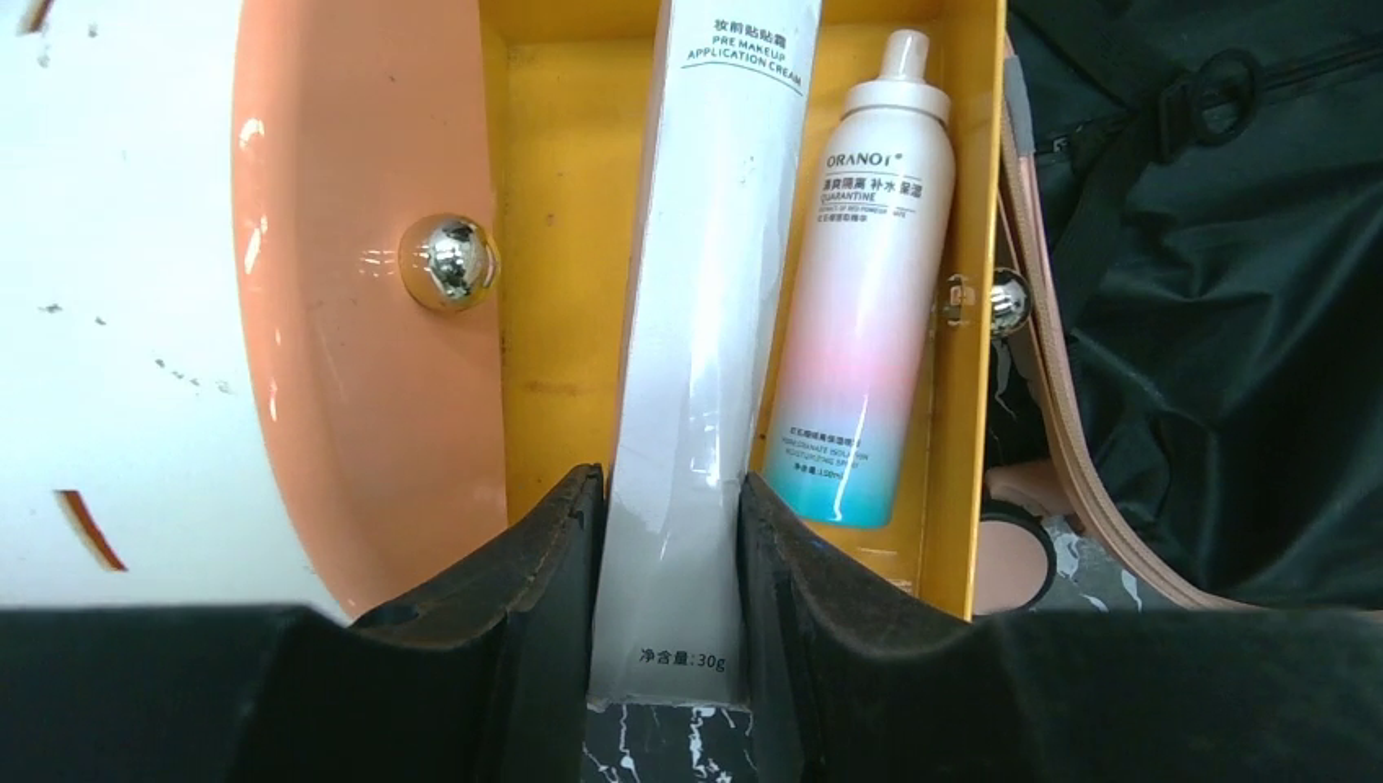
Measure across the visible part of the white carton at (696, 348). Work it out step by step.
Actual size ≈ 2.6 cm
Edges: (627, 341), (767, 357)
Apparent size = √((767 − 627)² + (357 − 341)²) = 141 px
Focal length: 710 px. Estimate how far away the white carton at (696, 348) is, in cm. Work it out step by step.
Depth = focal length × actual size ÷ apparent size = 710 × 2.6 ÷ 141 = 13.1 cm
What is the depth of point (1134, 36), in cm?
29.9
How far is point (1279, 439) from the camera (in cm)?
25.6
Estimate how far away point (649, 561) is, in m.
0.124
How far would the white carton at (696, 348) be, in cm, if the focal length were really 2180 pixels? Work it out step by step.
Depth = focal length × actual size ÷ apparent size = 2180 × 2.6 ÷ 141 = 40.2 cm
